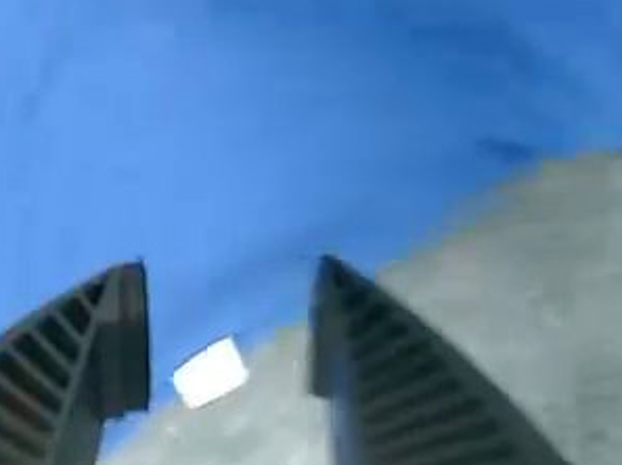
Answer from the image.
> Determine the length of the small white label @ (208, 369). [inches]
0.8 in
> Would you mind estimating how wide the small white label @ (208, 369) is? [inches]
0.5 in
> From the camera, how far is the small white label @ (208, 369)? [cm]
25.2 cm
